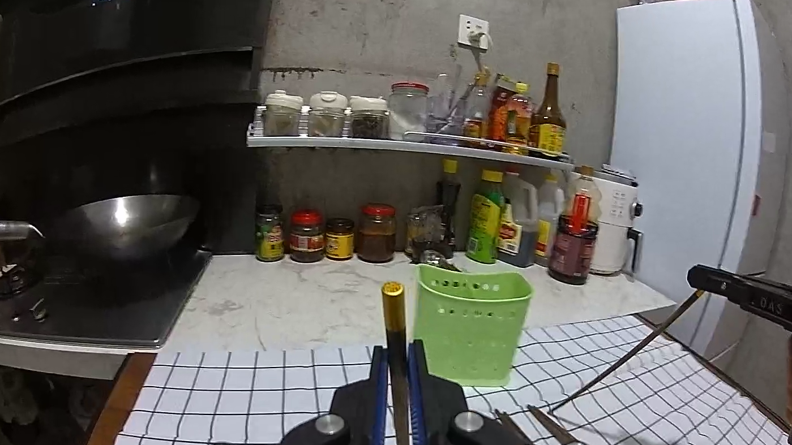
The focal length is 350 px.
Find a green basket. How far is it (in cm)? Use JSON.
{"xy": [468, 322], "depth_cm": 39.7}
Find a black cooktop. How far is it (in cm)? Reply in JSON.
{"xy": [119, 296], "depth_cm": 51.4}
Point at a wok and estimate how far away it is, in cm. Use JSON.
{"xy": [128, 235], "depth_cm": 47.4}
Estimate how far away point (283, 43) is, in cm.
65.5
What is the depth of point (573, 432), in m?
0.343
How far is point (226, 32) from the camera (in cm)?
56.0
